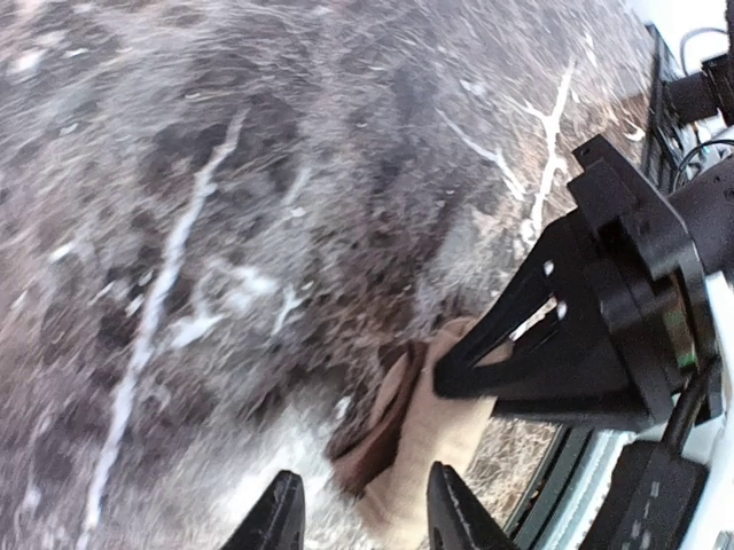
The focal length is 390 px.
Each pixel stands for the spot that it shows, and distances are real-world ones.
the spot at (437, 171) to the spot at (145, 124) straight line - 13.1 cm.
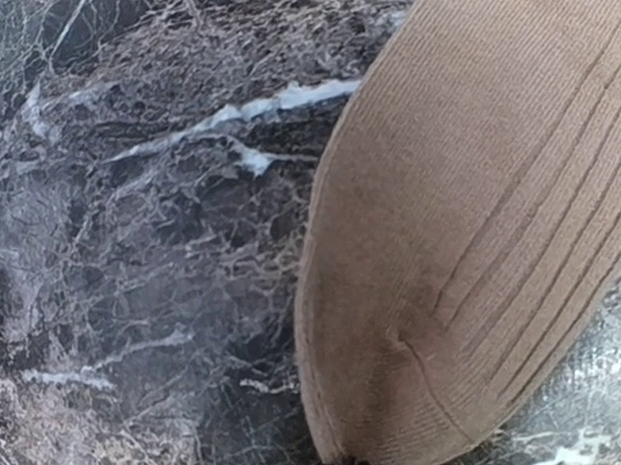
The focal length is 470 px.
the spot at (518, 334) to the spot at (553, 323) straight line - 1.0 cm.
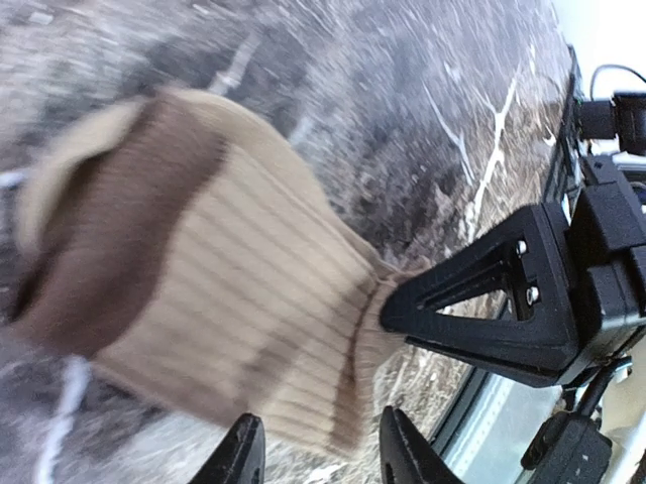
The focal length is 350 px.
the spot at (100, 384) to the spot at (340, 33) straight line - 15.5 cm.
